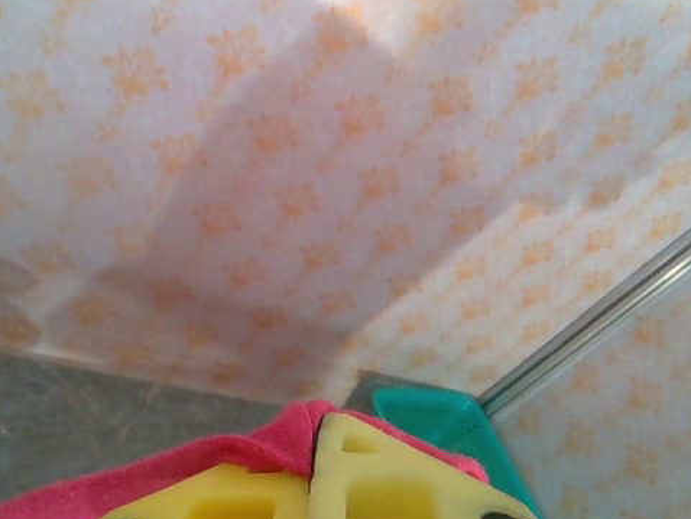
What's nearer the camera in this picture, the spot at [243, 411] or the spot at [555, 151]? Reply in plain English.
Answer:
The closer one is the spot at [555, 151].
Distance from camera to the spot at [607, 155] minus distance to the spot at [363, 505]: what is it? Report lengths in centimetres. Reply in plain English.
Answer:
62.9 cm.
What's the depth to the spot at [20, 149]? Report lengths in centimetres. Reply in plain English.
Answer:
Looks like 50.7 cm.
What's the distance from my viewpoint to the spot at [499, 467]? Report lengths in centimetres. Reply in plain English.
Answer:
The camera is 95.8 cm from the spot at [499, 467].
Estimate how far from the lens the spot at [631, 444] is. Report lengths in centimetres. Reply in plain English.
Answer:
86.0 cm from the camera.
